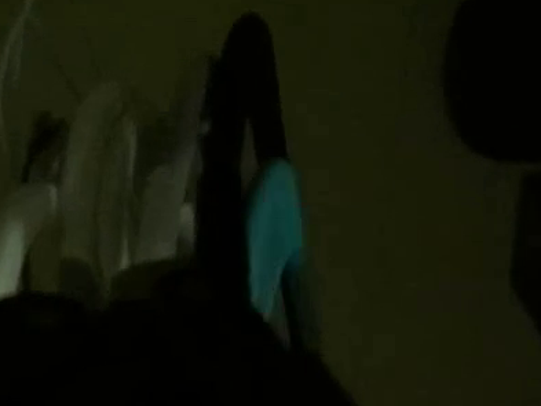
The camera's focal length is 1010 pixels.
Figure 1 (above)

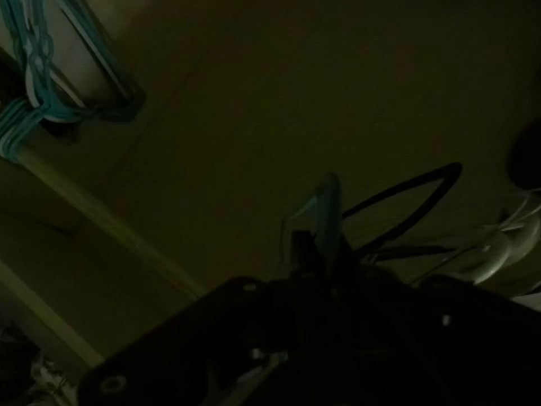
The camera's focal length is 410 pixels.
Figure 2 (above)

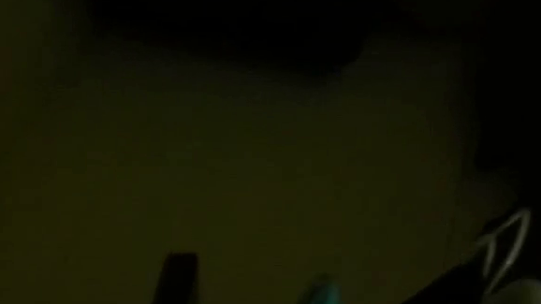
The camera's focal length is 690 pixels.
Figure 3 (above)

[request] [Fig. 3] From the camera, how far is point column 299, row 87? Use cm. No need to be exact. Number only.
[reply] 109
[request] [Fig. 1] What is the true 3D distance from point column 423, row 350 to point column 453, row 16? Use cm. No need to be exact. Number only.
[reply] 29
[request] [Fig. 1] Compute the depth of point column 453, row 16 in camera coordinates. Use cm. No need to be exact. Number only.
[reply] 87
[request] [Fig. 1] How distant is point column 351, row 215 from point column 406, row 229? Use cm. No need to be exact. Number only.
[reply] 4
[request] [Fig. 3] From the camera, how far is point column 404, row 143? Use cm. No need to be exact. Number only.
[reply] 100
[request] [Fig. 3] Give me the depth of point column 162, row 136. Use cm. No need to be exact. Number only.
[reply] 104
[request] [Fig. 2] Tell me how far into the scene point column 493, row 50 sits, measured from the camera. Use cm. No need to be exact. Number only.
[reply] 94
